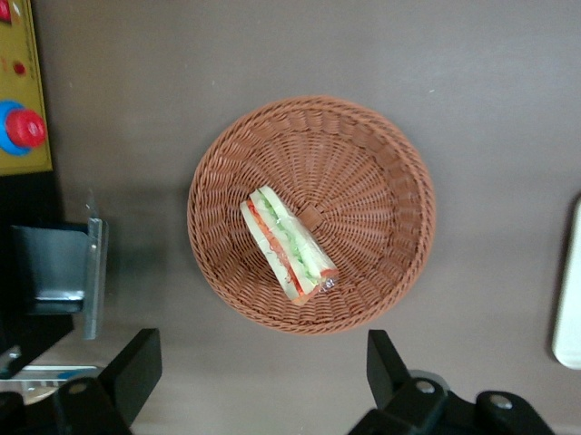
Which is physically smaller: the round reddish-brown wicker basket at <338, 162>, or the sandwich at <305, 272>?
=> the sandwich
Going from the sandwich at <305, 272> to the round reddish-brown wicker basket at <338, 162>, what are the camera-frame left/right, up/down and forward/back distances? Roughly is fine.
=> right: 43 mm; up: 128 mm; forward: 66 mm
